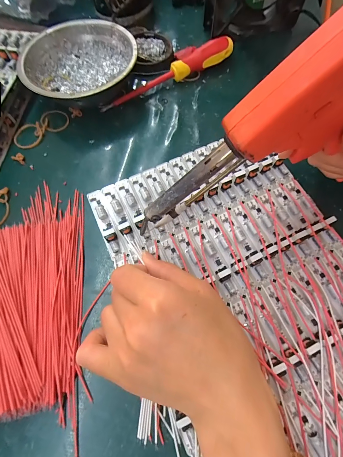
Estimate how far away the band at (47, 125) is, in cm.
26.9
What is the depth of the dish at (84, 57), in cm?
27.1
